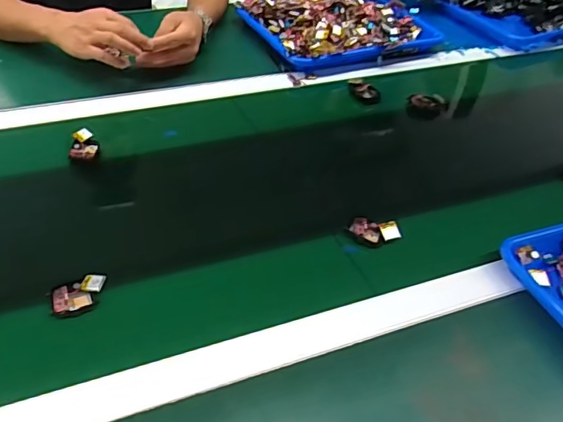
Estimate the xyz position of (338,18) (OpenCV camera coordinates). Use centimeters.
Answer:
(9.7, -35.2, 95.4)

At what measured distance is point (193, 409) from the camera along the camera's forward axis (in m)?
0.442

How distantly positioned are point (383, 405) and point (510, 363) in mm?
146

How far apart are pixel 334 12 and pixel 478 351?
660mm

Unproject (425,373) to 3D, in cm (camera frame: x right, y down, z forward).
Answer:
(13.3, 15.5, 51.6)

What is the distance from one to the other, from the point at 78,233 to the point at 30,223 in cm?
10.8

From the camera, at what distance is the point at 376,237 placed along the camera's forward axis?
0.624 metres

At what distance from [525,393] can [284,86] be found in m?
0.532

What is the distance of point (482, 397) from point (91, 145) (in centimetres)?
52.5

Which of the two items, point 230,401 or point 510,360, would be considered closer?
point 230,401

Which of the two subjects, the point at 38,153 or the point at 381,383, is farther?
the point at 38,153

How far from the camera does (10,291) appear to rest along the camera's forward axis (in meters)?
0.995

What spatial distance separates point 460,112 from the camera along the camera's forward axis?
9.035ft

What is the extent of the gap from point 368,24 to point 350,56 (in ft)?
0.422

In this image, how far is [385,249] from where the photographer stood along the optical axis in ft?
2.047

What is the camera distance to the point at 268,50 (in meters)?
0.900

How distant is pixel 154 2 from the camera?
2037 millimetres

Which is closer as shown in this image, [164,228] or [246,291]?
[246,291]

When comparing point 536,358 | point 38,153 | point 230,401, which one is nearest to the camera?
point 230,401

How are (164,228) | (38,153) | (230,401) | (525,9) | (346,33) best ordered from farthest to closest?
(164,228) → (525,9) → (346,33) → (38,153) → (230,401)

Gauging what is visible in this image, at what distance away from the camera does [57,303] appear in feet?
1.532

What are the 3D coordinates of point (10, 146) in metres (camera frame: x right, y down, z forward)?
(-0.372, -0.090, 0.641)

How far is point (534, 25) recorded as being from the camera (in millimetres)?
1124
